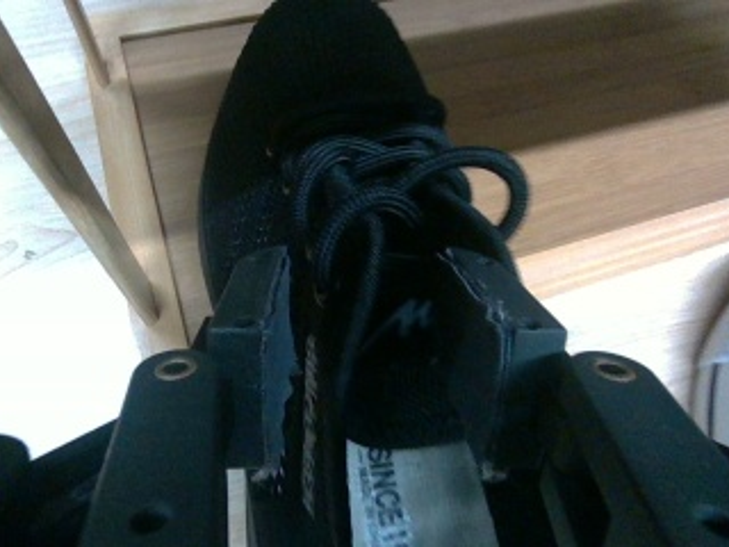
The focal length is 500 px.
Question: Where along the depth axis is the black shoe near [336, 172], counting from the camera?
Answer: 4.8 inches.

Question: closest to cam between the surface at [632, 42] and the surface at [12, 201]?
Answer: The surface at [12, 201].

Question: Given 8 inches, is the surface at [185, 67] nearer the camera than that? (Y/N)
Answer: N.

Question: Estimate depth: the surface at [680, 516].
Answer: 2.0 inches.

Question: From this vantage point, how far off is the surface at [342, 165]?
Answer: 4.9 inches.

Question: Estimate the true distance between the surface at [632, 42] and the black shoe near [336, 172].
Answer: 11.4 inches.

Question: Estimate the true distance between the surface at [698, 203] and the surface at [185, 67].
Answer: 10.9 inches.

Question: Which lies at a shorter distance from the camera: the surface at [64, 399] or the surface at [698, 203]?
Answer: The surface at [64, 399].

